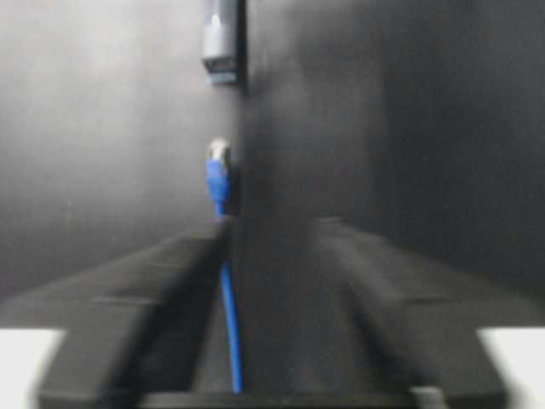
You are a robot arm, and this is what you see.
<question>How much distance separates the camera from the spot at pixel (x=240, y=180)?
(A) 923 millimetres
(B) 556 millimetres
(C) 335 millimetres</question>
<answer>C</answer>
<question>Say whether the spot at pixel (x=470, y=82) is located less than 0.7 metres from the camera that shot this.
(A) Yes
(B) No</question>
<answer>A</answer>
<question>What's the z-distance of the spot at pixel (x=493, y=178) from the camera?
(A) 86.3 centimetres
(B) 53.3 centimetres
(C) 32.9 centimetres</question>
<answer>C</answer>
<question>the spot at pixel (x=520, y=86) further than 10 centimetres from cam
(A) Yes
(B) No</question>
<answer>A</answer>
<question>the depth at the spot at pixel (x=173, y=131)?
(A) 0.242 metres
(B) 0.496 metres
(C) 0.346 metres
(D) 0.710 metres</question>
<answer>C</answer>
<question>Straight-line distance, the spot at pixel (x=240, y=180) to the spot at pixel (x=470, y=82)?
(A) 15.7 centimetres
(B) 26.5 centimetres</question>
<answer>A</answer>
